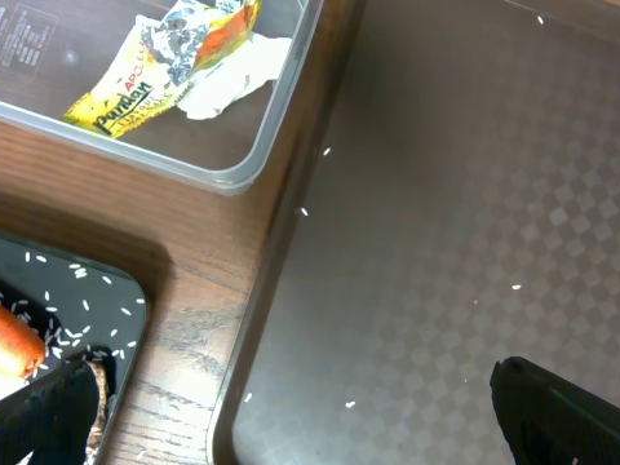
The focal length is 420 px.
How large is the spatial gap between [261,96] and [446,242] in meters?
0.17

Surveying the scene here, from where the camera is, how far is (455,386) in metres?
0.29

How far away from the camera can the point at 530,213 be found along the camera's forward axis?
30.6 centimetres

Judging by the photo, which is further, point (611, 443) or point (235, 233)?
point (235, 233)

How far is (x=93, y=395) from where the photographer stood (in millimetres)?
95

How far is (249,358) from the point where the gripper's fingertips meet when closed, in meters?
0.19

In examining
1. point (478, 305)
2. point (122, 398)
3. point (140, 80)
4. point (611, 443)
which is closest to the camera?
point (611, 443)

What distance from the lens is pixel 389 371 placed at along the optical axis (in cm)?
28.6

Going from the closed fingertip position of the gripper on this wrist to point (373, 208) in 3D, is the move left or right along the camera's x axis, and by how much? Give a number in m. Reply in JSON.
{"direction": "right", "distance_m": 0.048}

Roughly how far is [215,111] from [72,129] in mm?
104

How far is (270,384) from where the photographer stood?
0.913 feet

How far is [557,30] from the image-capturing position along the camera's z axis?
0.32 m

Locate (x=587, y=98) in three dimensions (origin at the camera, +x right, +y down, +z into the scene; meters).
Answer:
(0.207, -0.100, 0.317)

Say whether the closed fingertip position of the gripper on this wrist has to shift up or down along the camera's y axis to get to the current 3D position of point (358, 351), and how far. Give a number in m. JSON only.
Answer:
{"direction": "down", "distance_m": 0.047}

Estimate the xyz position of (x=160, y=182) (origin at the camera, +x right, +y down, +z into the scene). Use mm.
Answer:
(-103, -34, 285)

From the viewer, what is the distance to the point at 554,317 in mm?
300

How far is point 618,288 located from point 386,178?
0.18 metres

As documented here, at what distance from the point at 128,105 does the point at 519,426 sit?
246mm

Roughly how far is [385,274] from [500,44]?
193mm

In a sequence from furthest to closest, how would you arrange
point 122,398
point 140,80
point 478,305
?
point 478,305 > point 122,398 > point 140,80

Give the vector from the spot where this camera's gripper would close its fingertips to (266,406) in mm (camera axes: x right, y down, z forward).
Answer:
(-25, 82, 182)

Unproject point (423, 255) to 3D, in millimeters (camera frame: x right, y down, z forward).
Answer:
(79, 16, 295)

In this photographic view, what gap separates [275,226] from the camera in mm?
288

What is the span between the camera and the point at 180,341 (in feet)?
0.91

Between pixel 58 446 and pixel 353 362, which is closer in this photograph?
pixel 58 446

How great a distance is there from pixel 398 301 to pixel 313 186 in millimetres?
99

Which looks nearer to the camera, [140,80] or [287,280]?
[140,80]
